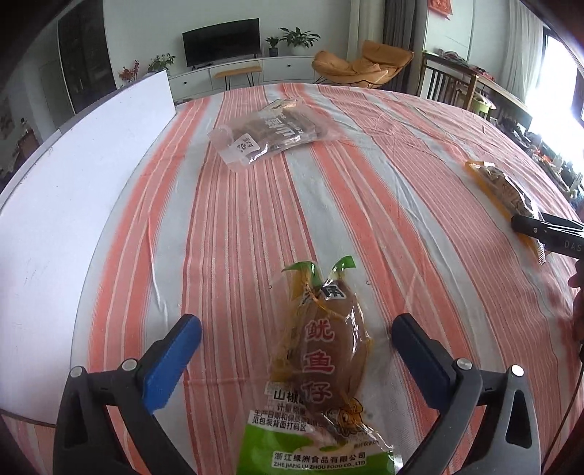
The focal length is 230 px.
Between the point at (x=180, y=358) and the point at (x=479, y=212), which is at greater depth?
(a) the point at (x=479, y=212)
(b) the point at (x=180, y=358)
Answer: a
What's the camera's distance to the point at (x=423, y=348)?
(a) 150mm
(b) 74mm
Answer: b
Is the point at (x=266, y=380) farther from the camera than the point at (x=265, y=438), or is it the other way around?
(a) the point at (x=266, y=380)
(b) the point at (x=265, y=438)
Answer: a
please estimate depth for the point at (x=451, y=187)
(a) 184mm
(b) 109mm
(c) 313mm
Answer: a
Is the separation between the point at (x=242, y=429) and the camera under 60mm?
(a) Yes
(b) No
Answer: b
